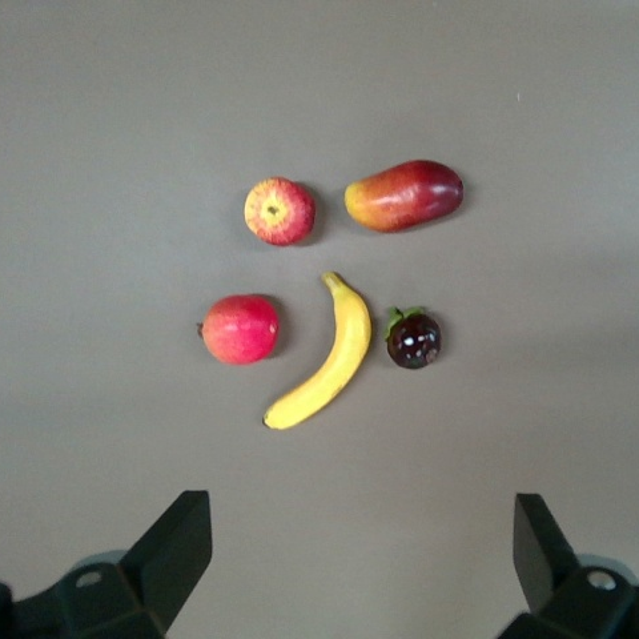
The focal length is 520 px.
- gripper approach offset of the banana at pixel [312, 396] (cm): 40
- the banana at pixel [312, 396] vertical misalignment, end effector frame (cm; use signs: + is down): 5
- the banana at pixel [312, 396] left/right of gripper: left
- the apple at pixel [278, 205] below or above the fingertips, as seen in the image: above
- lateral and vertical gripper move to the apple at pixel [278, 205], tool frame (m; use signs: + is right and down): (-0.10, -0.15)
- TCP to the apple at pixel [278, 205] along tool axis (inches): 14
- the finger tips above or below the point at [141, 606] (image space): above
